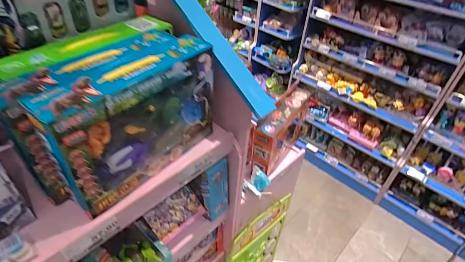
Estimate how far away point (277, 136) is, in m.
0.897
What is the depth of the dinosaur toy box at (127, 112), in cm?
50.9
